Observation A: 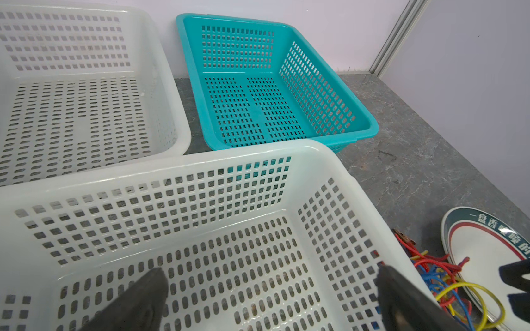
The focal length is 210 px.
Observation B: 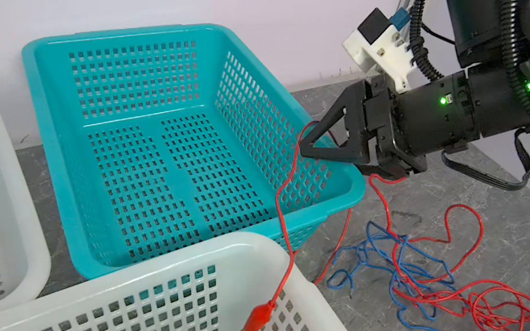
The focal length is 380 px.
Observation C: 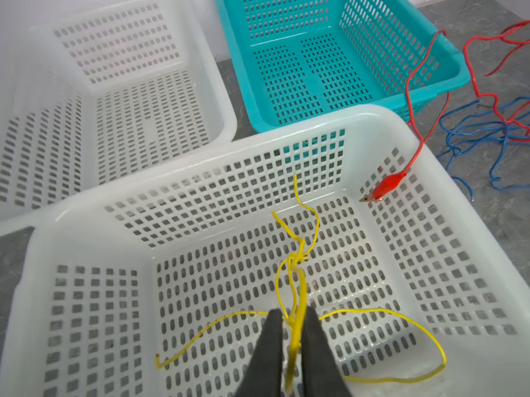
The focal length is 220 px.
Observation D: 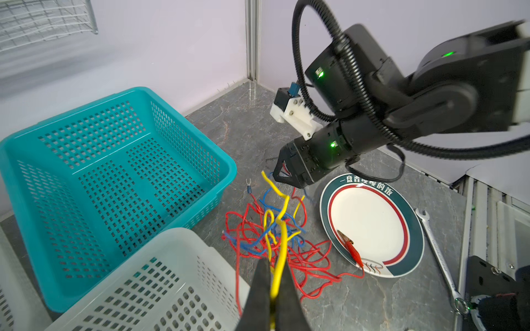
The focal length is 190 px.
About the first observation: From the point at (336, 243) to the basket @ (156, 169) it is 20.5 cm.
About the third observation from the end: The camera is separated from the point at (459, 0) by 31.0 cm.
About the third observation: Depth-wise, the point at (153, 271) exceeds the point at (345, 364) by 6.7 cm.
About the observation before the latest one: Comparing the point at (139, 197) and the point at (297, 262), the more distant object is the point at (297, 262).
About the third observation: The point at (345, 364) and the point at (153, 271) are 23.6 cm apart.
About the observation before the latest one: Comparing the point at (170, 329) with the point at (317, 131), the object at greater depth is the point at (170, 329).
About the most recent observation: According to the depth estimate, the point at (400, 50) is 42.4 cm from the camera.
